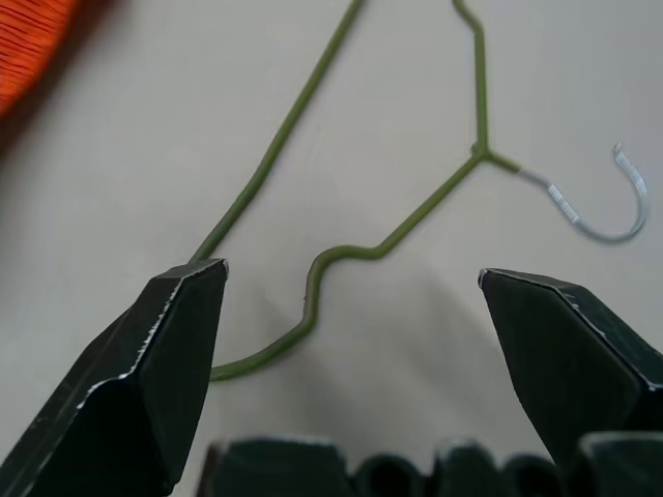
Check whether the distance from the camera to the spot at pixel (332, 270) exceeds 7 cm. Return JSON.
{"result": true}
Please report the distance between the lens and the spot at pixel (159, 348). Measure in centimeters. Return JSON.
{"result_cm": 6.1}
Give me the range from the camera to the spot at pixel (517, 364). Measure in centimeters. Return JSON.
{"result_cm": 8.6}
how far is the spot at pixel (307, 113) from the spot at pixel (332, 270) in real life
Measure in centimeters. Return JSON.
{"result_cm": 7.3}
Is the gap between the camera and the spot at pixel (452, 169) smaller than 30 cm? Return JSON.
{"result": true}
Need the farther of the spot at pixel (307, 113) and the spot at pixel (580, 312) from the camera. Return JSON.
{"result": "spot at pixel (307, 113)"}
camera to the spot at pixel (173, 321) distance pls
Measure in centimeters. Return JSON.
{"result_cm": 6.6}
